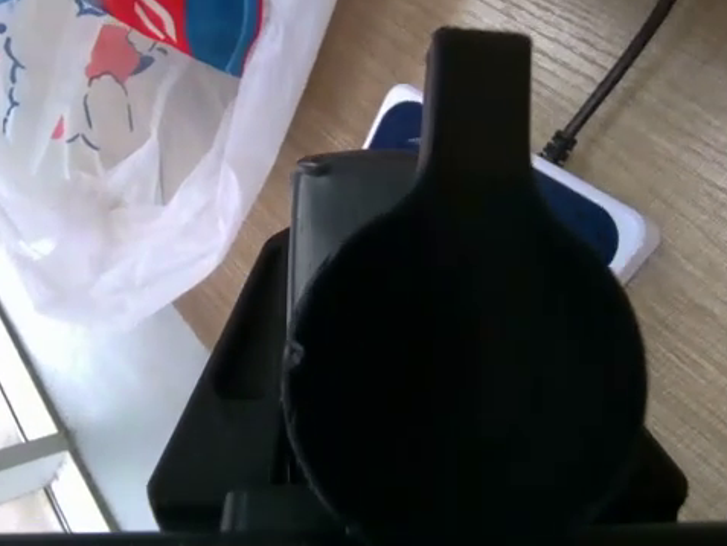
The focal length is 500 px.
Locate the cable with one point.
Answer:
(610,75)

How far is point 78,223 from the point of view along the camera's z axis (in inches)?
10.83

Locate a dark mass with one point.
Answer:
(459,365)

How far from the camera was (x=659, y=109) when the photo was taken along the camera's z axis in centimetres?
16.8

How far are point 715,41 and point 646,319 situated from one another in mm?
90

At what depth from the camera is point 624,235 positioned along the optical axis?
0.158 meters

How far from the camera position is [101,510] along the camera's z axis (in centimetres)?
153.6

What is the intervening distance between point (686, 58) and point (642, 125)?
0.023 meters

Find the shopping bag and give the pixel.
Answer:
(76, 167)

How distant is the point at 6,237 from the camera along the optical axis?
245mm

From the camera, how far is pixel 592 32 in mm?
177

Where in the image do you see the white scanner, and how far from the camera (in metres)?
(604, 228), 0.162 metres

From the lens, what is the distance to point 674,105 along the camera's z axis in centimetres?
16.6

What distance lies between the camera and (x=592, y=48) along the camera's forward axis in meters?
0.177

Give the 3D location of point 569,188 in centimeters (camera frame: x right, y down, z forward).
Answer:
(6.7, -2.8, 16.6)

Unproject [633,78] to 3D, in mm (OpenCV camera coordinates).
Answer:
(91, -66, 172)

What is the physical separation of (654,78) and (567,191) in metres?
0.048
